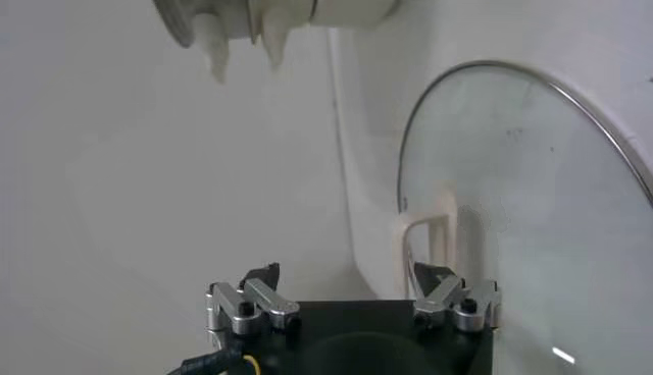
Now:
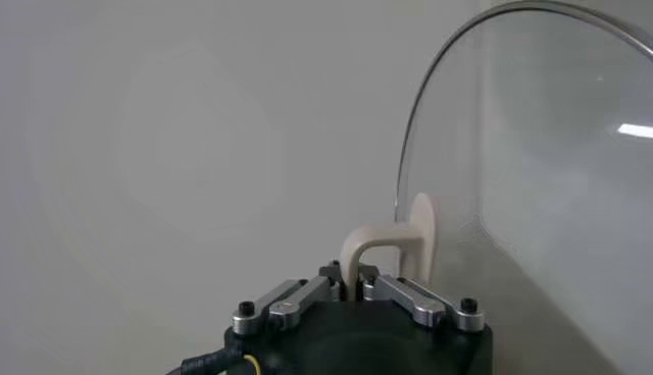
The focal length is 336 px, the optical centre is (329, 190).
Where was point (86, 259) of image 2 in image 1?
out of view
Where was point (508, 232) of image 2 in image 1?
[373, 270]
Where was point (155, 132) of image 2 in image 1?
[10, 191]
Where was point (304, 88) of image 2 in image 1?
[181, 144]
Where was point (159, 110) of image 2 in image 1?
[15, 167]
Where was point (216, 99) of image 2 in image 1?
[86, 155]
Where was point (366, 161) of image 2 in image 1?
[247, 212]
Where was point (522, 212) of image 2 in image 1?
[378, 251]
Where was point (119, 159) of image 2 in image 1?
out of view
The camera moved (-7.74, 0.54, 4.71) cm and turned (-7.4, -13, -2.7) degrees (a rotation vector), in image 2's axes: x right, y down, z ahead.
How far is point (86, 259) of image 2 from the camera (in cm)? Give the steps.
Same point in image 1: out of view, so can't triangulate
Estimated depth ≈ 71.3 cm
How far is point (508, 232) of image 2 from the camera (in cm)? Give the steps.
Same point in image 1: (373, 270)
Lens distortion: small
Without the rotation = (373, 270) rotated by (7.4, 13, 2.7) degrees = (449, 232)
Disparity in x = 449 − 508 = -59 px
Pixels from centre = 449 − 329 = 120 px
Depth = (focal length × move right − pixels from centre × move ahead) ÷ disparity = (336 × (-7.74) − 120 × 4.71) ÷ (-59) = (-2600.64 − 565.2) ÷ (-59) = -3165.84 ÷ (-59) = 53.7 cm
